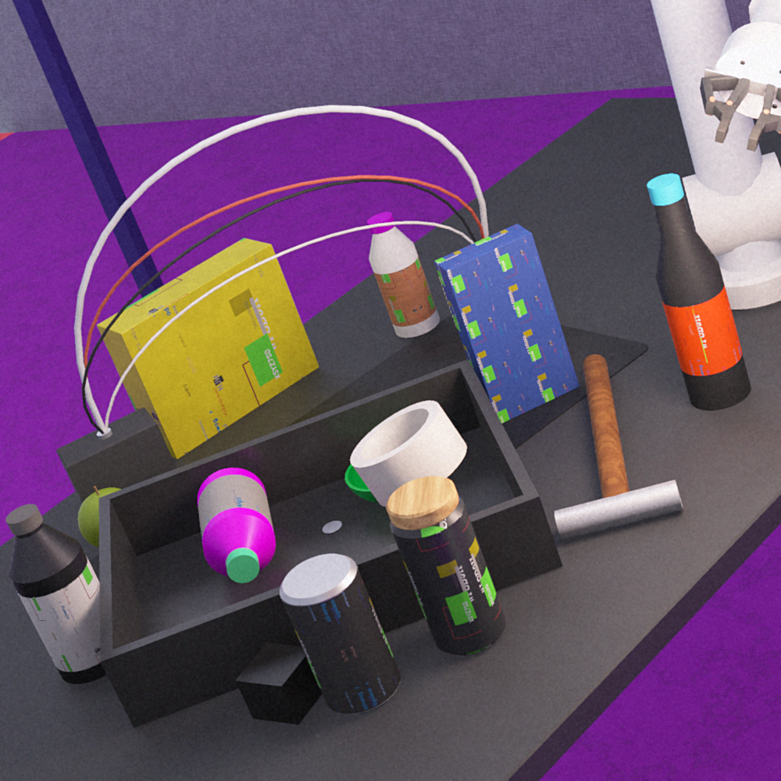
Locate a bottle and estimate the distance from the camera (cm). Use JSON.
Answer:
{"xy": [696, 304], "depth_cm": 155.3}

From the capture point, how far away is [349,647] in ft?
4.391

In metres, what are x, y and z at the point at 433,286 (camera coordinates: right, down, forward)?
(0.054, -0.130, 2.077)

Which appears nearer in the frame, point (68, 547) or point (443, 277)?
point (68, 547)

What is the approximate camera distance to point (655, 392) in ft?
5.489

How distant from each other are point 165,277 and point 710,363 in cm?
305.6

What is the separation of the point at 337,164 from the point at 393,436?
3308 millimetres

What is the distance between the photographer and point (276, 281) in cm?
192.0

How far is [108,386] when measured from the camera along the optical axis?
13.016ft

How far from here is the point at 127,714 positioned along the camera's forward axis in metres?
1.450

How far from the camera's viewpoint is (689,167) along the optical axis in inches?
84.33

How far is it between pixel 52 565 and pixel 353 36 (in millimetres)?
3814

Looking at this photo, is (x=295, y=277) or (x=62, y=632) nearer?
(x=62, y=632)

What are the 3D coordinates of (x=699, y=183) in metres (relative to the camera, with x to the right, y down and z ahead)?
(0.321, -0.215, 1.736)

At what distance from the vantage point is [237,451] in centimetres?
168.5

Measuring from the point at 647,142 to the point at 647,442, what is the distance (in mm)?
777

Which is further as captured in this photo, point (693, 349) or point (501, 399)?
point (501, 399)

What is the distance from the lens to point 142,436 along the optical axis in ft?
5.843
